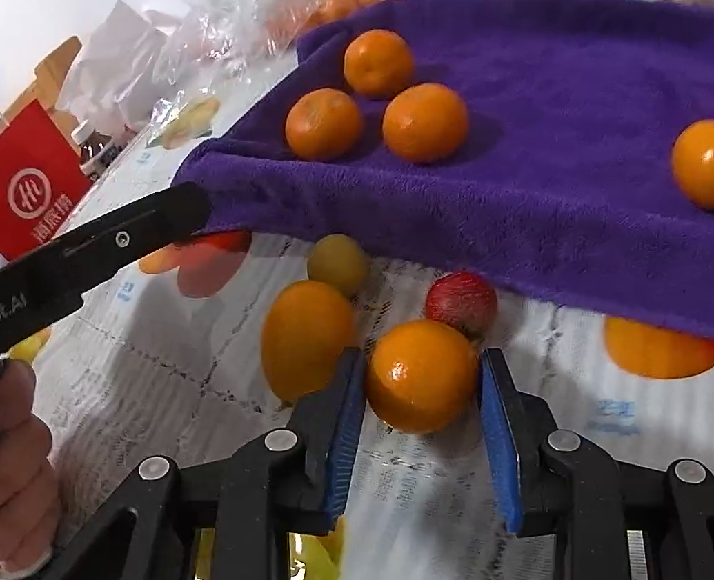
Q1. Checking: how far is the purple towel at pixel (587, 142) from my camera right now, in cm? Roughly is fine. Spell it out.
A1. Sixteen centimetres.

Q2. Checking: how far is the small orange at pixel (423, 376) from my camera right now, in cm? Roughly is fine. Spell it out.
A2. Ten centimetres.

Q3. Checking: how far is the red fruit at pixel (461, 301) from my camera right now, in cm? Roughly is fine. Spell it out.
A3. Thirteen centimetres.

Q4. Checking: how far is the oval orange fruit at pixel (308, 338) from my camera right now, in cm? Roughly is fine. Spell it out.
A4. Fourteen centimetres.

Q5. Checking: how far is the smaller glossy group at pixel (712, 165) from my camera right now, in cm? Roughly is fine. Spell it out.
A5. Eleven centimetres.

